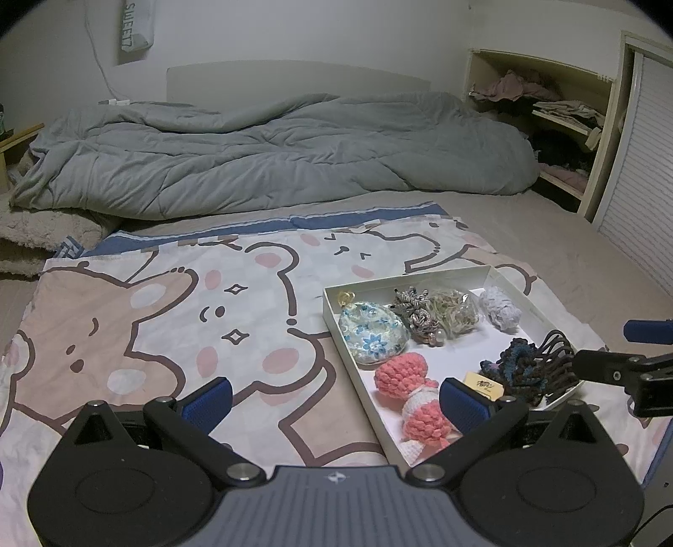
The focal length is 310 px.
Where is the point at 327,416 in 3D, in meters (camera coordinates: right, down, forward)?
(-0.009, 0.119, 0.329)

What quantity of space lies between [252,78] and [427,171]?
76.8cm

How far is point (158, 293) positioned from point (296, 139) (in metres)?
0.686

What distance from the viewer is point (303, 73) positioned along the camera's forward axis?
3.284 ft

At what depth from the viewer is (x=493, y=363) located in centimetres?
36.4

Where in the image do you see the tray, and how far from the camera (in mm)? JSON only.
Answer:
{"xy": [332, 316], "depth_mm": 392}

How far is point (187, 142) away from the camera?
747 mm

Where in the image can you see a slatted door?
[648,177]

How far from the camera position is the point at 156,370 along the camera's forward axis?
353 millimetres

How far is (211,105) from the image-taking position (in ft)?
3.153

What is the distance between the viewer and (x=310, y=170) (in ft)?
2.565

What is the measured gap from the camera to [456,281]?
511 mm

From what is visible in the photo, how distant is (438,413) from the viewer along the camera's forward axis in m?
0.282

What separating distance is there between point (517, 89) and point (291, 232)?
4.419 ft

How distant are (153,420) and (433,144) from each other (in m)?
1.176

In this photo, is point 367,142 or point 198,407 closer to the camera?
point 198,407

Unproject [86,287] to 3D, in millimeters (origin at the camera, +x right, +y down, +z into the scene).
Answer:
(-455, -37, 439)

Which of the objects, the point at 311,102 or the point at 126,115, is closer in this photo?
the point at 126,115

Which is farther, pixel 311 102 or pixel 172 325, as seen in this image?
pixel 311 102
